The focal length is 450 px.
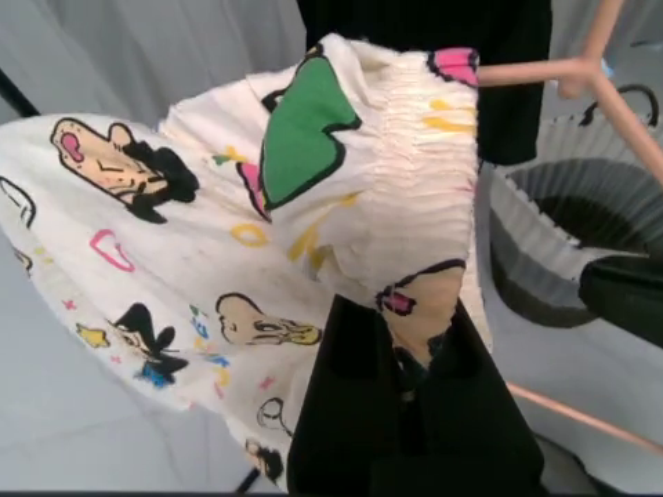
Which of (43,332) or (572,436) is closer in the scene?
(572,436)

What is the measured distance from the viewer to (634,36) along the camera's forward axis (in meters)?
1.603

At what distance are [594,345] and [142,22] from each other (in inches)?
59.30

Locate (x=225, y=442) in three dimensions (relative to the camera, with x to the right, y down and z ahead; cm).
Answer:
(-25.5, 47.2, 109.1)

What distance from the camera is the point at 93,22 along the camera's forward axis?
1.189m

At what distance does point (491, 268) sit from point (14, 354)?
132.4 cm

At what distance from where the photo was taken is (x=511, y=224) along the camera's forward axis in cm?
91.2

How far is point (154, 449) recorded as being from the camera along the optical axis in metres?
1.099

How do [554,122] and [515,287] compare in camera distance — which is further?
[515,287]

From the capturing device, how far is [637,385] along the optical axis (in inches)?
42.45

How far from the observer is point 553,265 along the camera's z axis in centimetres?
88.4

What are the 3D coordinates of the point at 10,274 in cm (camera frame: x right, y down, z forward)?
(-95.0, 7.6, 135.1)

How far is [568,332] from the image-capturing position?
1.156 metres

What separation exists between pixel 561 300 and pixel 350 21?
753 mm

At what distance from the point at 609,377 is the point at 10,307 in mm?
1640

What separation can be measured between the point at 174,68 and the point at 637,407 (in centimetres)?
159.3

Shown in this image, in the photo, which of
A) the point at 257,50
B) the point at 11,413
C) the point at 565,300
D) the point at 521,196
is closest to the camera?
the point at 521,196

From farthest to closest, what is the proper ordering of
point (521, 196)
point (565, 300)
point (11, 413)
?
1. point (11, 413)
2. point (565, 300)
3. point (521, 196)

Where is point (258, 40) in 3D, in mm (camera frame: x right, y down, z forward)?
(-212, -616, 1331)

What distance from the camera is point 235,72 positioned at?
1.446 m

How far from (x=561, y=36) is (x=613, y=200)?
0.721 m

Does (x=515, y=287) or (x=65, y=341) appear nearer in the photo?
(x=515, y=287)

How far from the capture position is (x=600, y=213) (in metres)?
1.132
